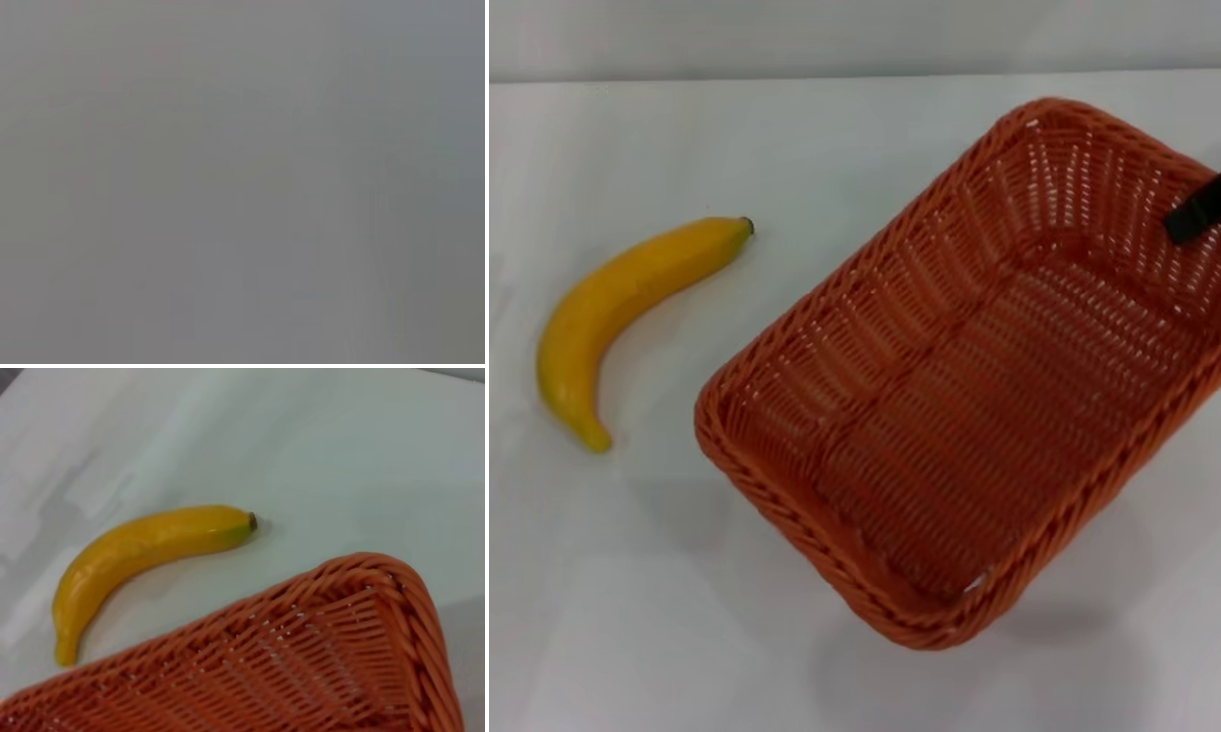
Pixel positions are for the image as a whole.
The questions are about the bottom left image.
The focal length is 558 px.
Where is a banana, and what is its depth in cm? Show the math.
Position in the image: (140, 555)
Edges: (53, 624), (219, 506)
Size in pixels = sqrt((219 - 53)^2 + (624 - 506)^2) = 204 px
Physical size ≈ 15.8 cm
Depth = focal length * physical size / size in pixels = 558 * 15.8 / 204 = 43.2 cm
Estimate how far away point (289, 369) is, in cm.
49.9
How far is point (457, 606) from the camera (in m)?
0.332
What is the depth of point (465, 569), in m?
0.341
